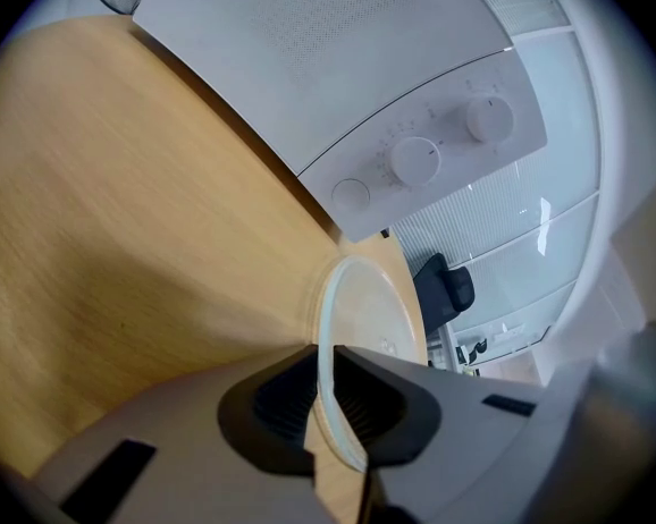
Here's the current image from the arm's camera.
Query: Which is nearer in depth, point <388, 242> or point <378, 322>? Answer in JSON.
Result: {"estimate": "point <378, 322>"}
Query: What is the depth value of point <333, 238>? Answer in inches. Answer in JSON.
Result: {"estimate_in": 8.0}
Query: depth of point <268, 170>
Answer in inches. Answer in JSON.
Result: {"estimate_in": 6.0}
